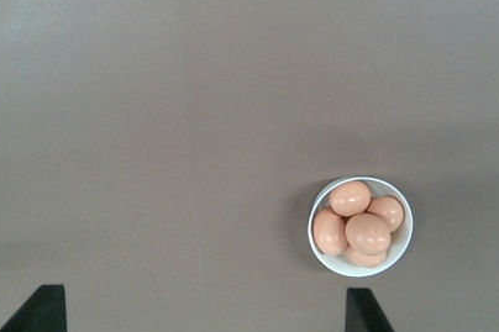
whats the distance gripper tips -> the brown egg located at (368, 233)
Roughly is fine. Tell me briefly. About 38 centimetres from the brown egg located at (368, 233).
whats the distance gripper tips -> the bowl located at (339, 264)
Roughly is fine. Tell me briefly. About 42 centimetres from the bowl located at (339, 264).
